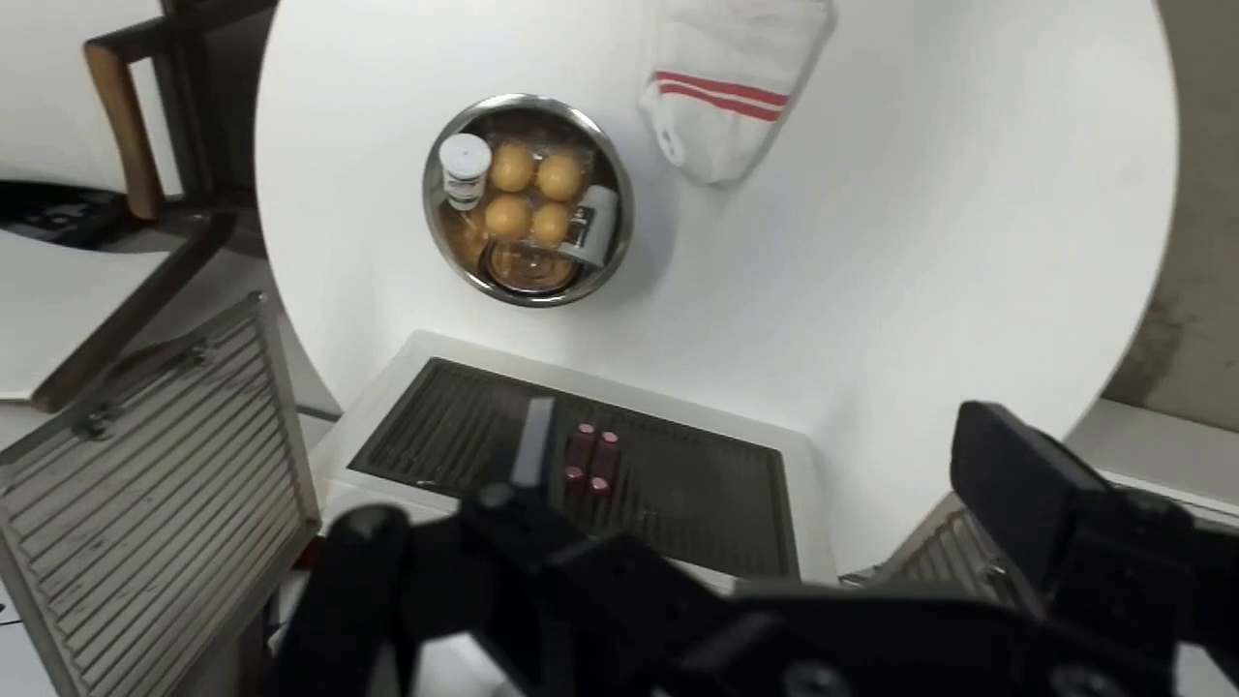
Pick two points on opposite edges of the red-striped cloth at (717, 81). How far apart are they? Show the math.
Actual size ≈ 13.2 cm
Endpoints: (653, 67), (798, 99)
Size in pixels = √((798 − 653)² + (99 − 67)²) = 148 px
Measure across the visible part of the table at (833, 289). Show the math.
Actual size ≈ 90.0 cm
Endpoints: (280, 289), (1151, 289)
Size in pixels = 1151 − 280 = 871 px
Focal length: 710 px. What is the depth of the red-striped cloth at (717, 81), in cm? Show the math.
Depth = focal length × actual size ÷ size in pixels = 710 × 13.2 ÷ 148 = 63.3 cm
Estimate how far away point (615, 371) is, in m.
0.80
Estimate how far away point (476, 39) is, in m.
0.66
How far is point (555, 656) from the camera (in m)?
0.10
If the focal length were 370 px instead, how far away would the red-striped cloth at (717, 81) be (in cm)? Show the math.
Depth = focal length × actual size ÷ size in pixels = 370 × 13.2 ÷ 148 = 33.0 cm
